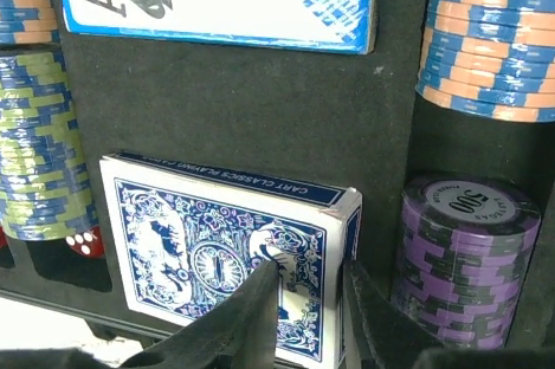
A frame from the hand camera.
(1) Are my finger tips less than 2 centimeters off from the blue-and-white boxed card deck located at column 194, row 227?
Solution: No.
